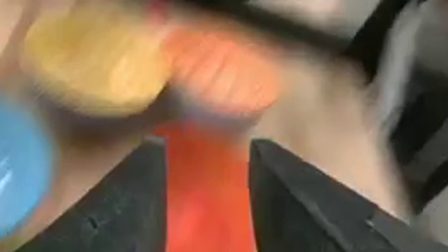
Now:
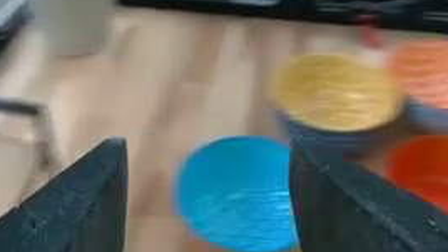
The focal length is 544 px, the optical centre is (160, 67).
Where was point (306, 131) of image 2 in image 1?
[56, 97]
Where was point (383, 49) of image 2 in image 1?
[166, 25]
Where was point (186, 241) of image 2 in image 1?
out of view
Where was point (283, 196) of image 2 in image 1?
out of view
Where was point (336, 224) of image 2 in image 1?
on the gripper
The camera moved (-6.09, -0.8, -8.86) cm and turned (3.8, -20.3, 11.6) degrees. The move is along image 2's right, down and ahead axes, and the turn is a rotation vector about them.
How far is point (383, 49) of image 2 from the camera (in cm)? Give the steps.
Match in image 1: (166, 25)
Lens distortion: small
With the camera's turn undone = (166, 25) rotated by (-3.8, 20.3, -11.6) degrees = (361, 39)
Disparity in x = 361 - 383 = -22 px
Pixels from centre = 361 - 160 = 201 px
Depth = (focal length * move right - pixels from centre * move ahead) / disparity = (544 * (-6.09) - 201 * (-8.86)) / (-22) = (-3312.96 - (-1780.86)) / (-22) = -1532.1 / (-22) = 69.6 cm
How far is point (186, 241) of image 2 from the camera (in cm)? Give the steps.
Match in image 1: out of view, so can't triangulate
Depth by eye: about 46.5 cm
